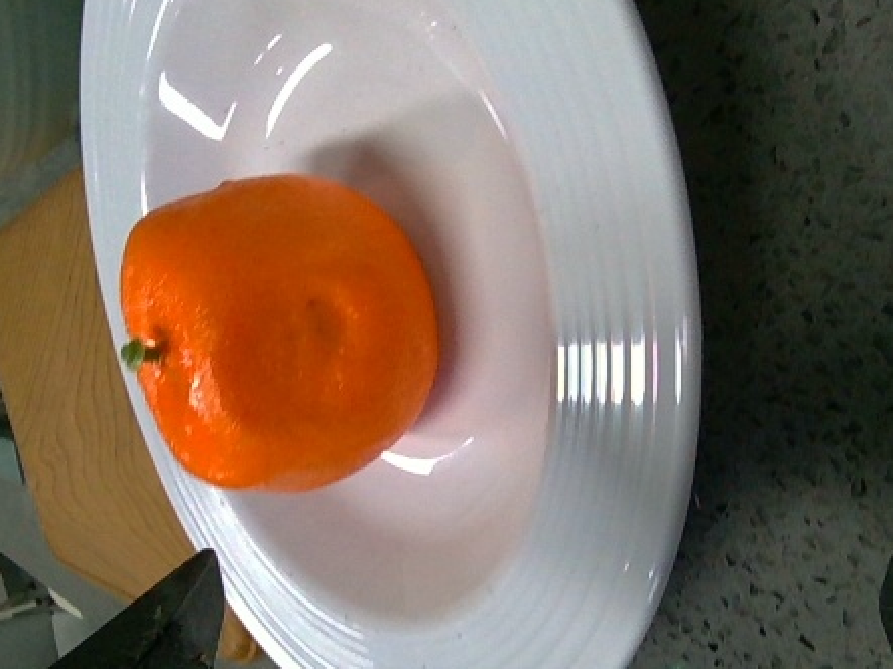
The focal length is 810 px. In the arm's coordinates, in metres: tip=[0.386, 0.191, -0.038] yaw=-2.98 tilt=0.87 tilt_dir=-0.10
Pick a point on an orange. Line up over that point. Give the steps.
Orange: at (283, 329)
Going straight down, the gripper lands at: (660, 508)
Error right in the image ≈ -0.078 m
Error up in the image ≈ 0.014 m
Image right, in the arm's axes = (cos(yaw), sin(yaw)) = (cos(-2.98), sin(-2.98)) = (-0.987, -0.161)
Image up, in the arm's axes = (-sin(yaw), cos(yaw)) = (0.161, -0.987)
Move = error right * image right + error up * image up = -0.078 * (-0.987, -0.161) + 0.014 * (0.161, -0.987) = (0.079, -0.001) m
Goal = tip + move = (0.386, 0.191) + (0.079, -0.001) = (0.465, 0.190) m
Distance to move = sqrt(0.079^2 + (-0.001)^2) = 0.079 m
Lined up already (within 0.02 m)? 0.079 >= 0.02, so no
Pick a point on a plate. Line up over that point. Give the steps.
Plate: at (629, 383)
Going straight down, the gripper lands at: (660, 508)
Error right in the image ≈ -0.006 m
Error up in the image ≈ 0.017 m
Image right, in the arm's axes = (cos(yaw), sin(yaw)) = (cos(-2.98), sin(-2.98)) = (-0.987, -0.161)
Image up, in the arm's axes = (-sin(yaw), cos(yaw)) = (0.161, -0.987)
Move = error right * image right + error up * image up = -0.006 * (-0.987, -0.161) + 0.017 * (0.161, -0.987) = (0.009, -0.016) m
Goal = tip + move = (0.386, 0.191) + (0.009, -0.016) = (0.395, 0.175) m
Distance to move = sqrt(0.009^2 + (-0.016)^2) = 0.018 m
Lined up already (within 0.02 m)? 0.018 < 0.02, so yes
